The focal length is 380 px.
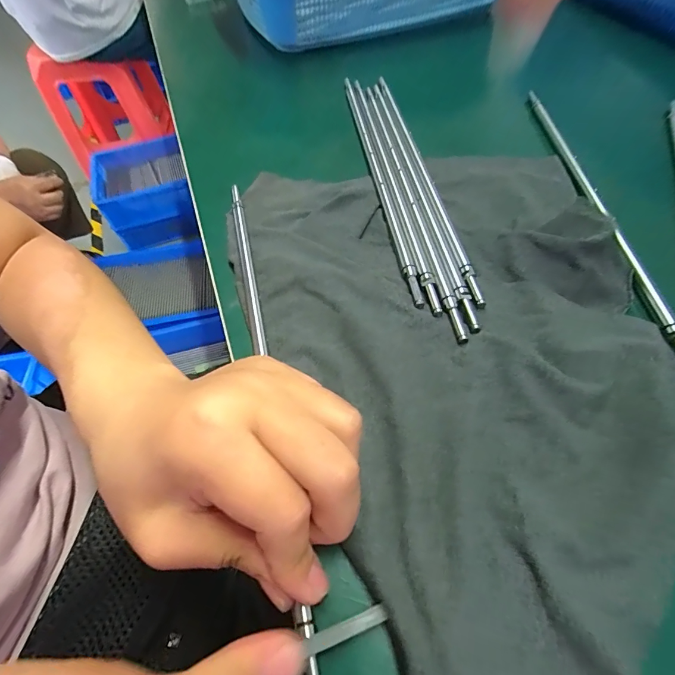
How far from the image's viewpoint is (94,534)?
8.56 inches

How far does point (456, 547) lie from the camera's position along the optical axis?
0.137m

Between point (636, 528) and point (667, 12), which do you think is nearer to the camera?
point (636, 528)

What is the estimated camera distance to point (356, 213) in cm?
24.9

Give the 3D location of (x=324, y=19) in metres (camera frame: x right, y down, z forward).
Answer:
(-0.014, -0.324, 0.383)

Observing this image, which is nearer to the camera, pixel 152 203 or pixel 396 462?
pixel 396 462

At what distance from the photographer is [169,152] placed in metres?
1.239

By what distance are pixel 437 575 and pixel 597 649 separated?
52mm

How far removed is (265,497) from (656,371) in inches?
7.11

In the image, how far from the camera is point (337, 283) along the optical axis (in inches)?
8.34

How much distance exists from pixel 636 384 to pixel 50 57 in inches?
55.72

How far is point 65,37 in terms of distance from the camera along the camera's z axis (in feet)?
3.021

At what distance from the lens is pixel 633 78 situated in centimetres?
44.3

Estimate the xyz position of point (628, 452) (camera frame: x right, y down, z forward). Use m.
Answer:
(0.120, 0.048, 0.156)

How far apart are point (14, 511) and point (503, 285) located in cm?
29.9

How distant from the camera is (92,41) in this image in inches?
37.85

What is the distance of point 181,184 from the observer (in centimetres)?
115.2

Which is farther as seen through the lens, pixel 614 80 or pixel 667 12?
pixel 614 80

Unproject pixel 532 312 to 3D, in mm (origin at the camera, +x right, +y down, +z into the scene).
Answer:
(103, -13, 198)

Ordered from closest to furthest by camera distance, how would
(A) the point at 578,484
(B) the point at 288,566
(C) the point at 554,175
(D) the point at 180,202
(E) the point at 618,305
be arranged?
(B) the point at 288,566
(A) the point at 578,484
(E) the point at 618,305
(C) the point at 554,175
(D) the point at 180,202

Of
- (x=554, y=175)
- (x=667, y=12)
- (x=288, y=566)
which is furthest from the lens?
(x=667, y=12)

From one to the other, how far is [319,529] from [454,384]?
8.9 centimetres

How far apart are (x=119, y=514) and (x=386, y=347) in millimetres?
130
